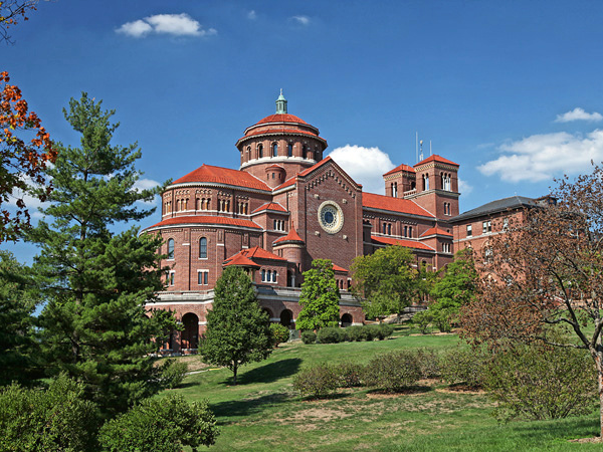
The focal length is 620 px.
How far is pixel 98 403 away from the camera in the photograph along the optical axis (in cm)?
2445

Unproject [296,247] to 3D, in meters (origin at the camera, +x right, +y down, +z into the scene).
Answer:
(-0.52, 2.48, 70.95)

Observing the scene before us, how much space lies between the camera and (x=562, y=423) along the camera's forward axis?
19.1 m

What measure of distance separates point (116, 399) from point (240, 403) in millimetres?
10084

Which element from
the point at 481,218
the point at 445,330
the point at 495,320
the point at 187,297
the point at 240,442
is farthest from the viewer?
the point at 481,218

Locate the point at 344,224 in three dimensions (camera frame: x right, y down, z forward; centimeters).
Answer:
(536, -19, 7756)

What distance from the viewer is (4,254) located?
5956 centimetres

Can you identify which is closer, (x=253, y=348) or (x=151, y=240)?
(x=151, y=240)

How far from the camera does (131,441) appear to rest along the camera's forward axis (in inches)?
664

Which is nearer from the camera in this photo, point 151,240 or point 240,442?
point 240,442

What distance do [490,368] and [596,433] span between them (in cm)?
496

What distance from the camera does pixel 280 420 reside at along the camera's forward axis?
27.1 meters

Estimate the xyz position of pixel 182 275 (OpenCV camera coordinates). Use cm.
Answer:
(-1318, 551, 6868)

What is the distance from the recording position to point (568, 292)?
1742 cm

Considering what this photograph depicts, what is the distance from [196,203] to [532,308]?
60.7 meters

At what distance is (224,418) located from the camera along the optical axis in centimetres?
2878

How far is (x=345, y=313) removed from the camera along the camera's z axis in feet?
228

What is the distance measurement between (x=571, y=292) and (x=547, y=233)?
6.65 ft

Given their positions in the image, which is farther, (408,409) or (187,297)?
(187,297)

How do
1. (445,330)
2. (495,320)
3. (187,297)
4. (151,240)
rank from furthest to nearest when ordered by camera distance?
1. (187,297)
2. (445,330)
3. (151,240)
4. (495,320)

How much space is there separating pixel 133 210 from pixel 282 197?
158ft

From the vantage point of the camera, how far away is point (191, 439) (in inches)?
697

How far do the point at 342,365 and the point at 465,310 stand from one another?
58.0ft
